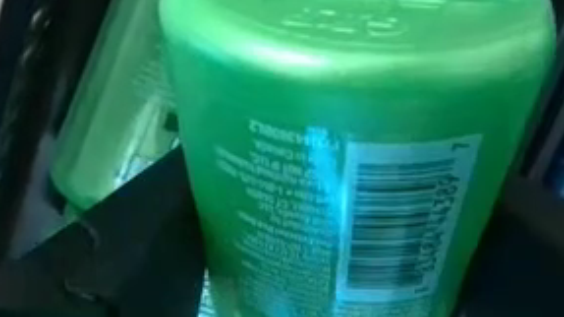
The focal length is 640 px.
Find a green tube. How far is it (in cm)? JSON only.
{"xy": [360, 130], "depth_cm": 6.3}
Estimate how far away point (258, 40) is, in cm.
6.2
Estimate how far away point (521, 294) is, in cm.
7.4
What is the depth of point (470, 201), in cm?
7.3
